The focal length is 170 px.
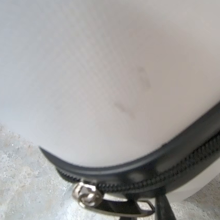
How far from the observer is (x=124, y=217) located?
7.7 cm

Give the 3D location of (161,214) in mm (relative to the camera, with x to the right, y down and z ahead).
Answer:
(23, 42, 75)

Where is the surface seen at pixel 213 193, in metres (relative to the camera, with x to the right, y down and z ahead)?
(0.094, 0.071, 0.146)

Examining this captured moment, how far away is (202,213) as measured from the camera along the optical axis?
0.143 metres

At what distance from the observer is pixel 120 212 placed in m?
0.079

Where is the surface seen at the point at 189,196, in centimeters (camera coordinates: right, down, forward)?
(7.4, 7.6, 15.4)

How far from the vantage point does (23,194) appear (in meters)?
0.252

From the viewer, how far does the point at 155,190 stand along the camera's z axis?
7.9cm

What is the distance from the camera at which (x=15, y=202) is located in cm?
25.1

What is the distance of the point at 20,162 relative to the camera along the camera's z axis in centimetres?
28.6

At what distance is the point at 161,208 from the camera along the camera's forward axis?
0.078 meters

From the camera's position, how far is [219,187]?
5.73 inches
